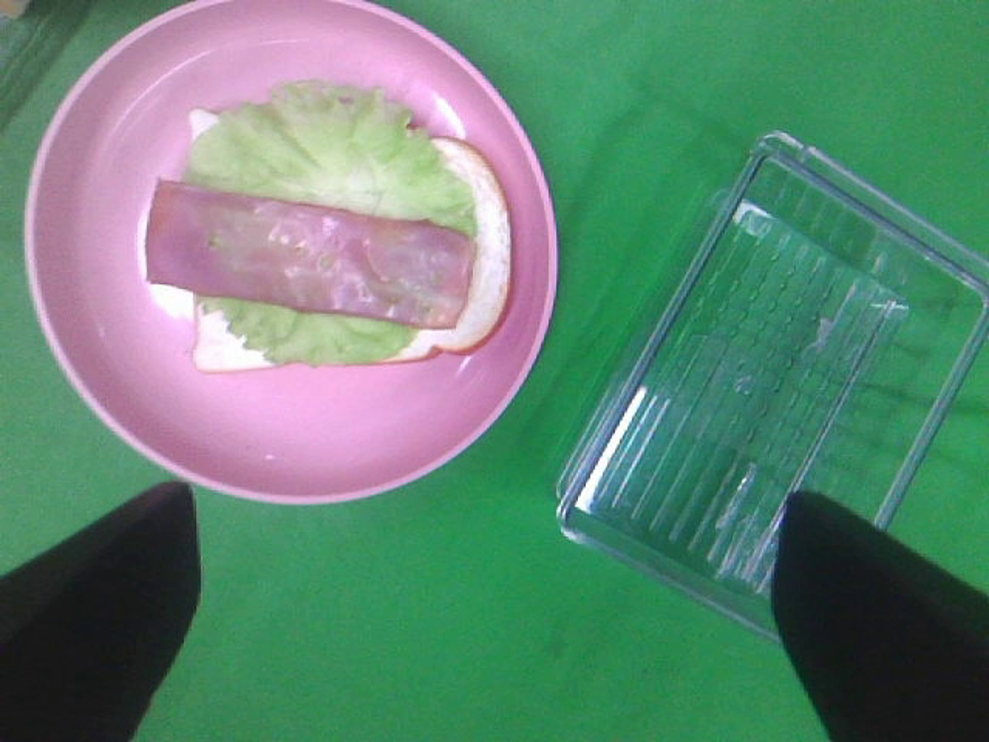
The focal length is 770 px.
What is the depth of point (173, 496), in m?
0.108
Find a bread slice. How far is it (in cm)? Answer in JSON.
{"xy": [218, 351], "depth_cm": 31.2}
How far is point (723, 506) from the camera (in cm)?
37.9
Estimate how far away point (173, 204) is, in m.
0.295
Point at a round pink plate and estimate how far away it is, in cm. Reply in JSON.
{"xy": [294, 433], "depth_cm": 33.3}
